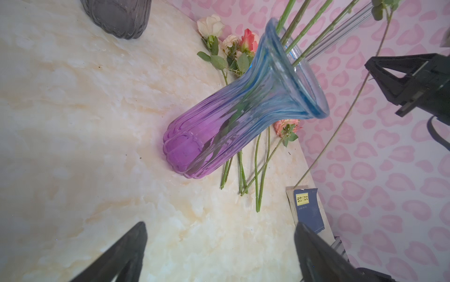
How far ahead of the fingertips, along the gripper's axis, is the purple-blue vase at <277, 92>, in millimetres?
76
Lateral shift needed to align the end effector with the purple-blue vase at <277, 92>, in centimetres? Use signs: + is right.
5.2
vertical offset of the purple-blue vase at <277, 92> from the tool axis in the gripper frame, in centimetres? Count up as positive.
6.2
